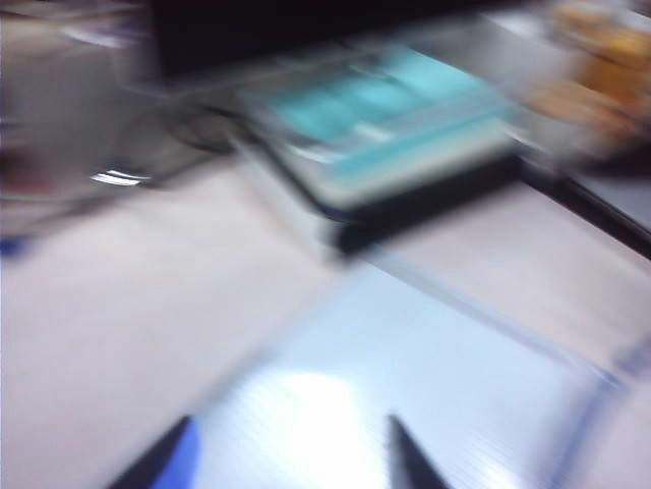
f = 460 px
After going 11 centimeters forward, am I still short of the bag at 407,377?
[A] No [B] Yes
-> B
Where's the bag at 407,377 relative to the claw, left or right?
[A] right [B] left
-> A
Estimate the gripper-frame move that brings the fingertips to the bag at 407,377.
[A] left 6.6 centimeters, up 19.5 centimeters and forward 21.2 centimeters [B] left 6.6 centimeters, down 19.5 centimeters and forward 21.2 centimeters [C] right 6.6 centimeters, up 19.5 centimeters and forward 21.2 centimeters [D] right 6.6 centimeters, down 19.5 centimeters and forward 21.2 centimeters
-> D
